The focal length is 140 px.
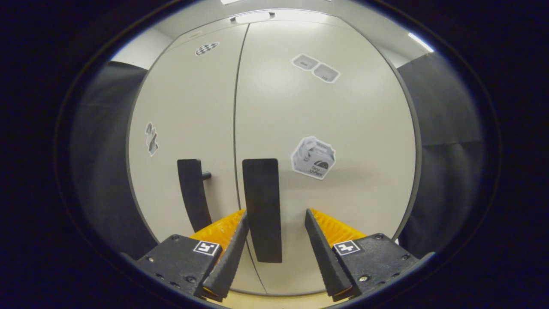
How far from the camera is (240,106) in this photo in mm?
142

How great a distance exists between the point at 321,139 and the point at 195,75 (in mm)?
203

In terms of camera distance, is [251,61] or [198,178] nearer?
[198,178]

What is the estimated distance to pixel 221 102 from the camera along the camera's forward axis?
143mm

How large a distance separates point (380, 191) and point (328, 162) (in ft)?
0.297

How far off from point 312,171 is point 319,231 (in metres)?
0.070

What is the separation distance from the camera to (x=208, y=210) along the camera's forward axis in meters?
0.119

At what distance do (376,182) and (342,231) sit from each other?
9.5 centimetres

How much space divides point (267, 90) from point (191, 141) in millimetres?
115

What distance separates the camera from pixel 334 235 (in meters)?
0.081

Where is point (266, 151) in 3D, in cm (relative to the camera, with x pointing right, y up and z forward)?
(-1.0, 0.8, 14.2)

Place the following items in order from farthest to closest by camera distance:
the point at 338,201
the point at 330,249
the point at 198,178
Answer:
the point at 338,201 → the point at 198,178 → the point at 330,249

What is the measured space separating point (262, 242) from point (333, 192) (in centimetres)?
10.0

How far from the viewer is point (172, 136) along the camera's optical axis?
14.7cm

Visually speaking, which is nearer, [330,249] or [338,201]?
[330,249]

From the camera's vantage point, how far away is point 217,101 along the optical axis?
14.4cm

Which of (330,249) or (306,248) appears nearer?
(330,249)

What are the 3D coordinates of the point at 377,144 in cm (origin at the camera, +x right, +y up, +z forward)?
(12.4, 1.8, 13.3)

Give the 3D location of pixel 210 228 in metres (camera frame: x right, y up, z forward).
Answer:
(-0.056, -0.070, 0.095)

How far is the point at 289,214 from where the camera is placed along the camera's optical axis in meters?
0.144

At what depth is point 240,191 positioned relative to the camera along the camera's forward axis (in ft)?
0.483

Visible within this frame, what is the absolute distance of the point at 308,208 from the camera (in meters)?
0.141

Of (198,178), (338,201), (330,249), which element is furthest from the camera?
(338,201)
